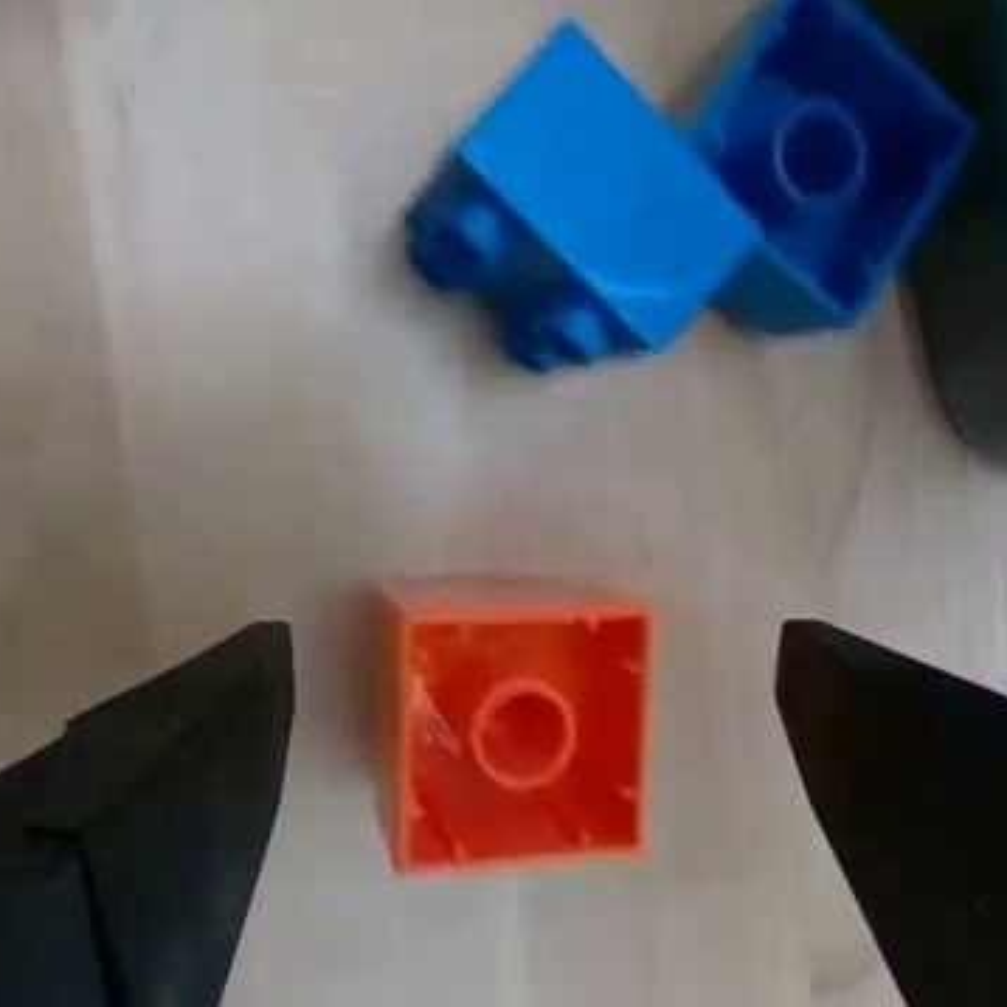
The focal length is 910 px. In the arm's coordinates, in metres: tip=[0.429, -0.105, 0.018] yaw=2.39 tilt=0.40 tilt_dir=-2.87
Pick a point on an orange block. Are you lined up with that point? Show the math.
Orange block: at (513, 729)
Spot straight below the gripper: (521, 649)
Offset right in the picture ≈ 0.000 m
Offset up in the picture ≈ -0.011 m
Picture right, in the arm's axes = (cos(yaw), sin(yaw)) = (cos(2.39), sin(2.39)) = (-0.731, 0.683)
Picture up, in the arm's axes = (-sin(yaw), cos(yaw)) = (-0.683, -0.731)
Move = offset right · picture right + offset up · picture up = 0.000 · (-0.731, 0.683) + (-0.011) · (-0.683, -0.731) = (0.008, 0.008) m
New position = tip + move = (0.429, -0.105) + (0.008, 0.008) = (0.437, -0.097) m
Distance to move = √(0.008² + 0.008²) = 0.011 m
Lined up (within 0.02 m)? 0.011 < 0.02, so yes
